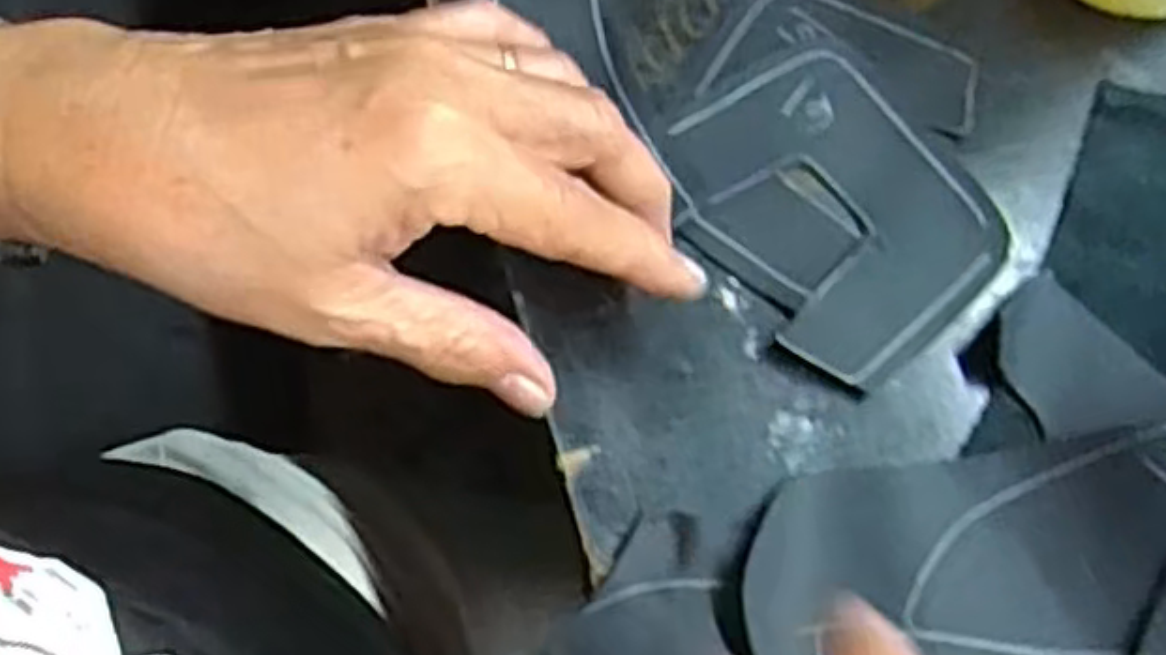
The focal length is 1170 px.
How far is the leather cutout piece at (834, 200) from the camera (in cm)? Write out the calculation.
Opposite edges: (721, 94), (934, 340)
Real size ≈ 9.3 cm
Size in the image = √((934 - 721)² + (340 - 94)²) = 325 px
Distance = focal length · real size / size in the image = 1170 · 9.3 / 325 = 33.5 cm
